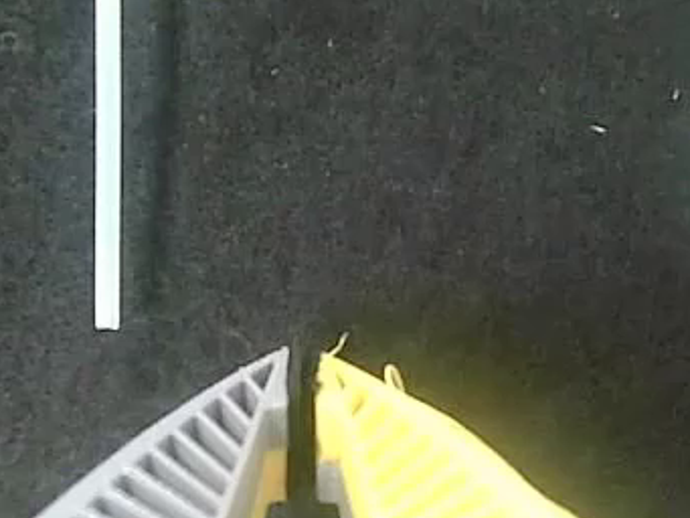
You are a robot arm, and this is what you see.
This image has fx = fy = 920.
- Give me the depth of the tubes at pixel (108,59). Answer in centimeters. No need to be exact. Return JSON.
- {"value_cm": 15}
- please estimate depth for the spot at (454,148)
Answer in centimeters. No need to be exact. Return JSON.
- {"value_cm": 14}
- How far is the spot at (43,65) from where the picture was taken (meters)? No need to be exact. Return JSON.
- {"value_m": 0.15}
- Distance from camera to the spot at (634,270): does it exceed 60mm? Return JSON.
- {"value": true}
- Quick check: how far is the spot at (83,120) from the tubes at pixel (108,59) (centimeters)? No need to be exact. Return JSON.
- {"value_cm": 1}
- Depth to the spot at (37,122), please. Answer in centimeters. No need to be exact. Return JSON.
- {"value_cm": 15}
